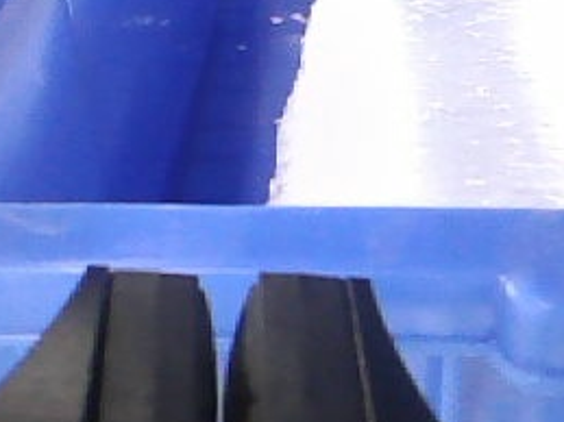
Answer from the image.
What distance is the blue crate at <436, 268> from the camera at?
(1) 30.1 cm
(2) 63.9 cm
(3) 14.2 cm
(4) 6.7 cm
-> (3)
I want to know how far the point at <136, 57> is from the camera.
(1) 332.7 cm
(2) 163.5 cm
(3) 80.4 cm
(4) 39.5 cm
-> (4)
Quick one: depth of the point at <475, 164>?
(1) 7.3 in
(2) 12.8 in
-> (2)
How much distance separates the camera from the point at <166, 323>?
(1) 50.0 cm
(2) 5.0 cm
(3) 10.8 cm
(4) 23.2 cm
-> (3)
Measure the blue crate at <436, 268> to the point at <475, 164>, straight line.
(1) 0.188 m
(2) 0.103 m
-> (1)
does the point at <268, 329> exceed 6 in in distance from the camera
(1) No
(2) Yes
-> (1)
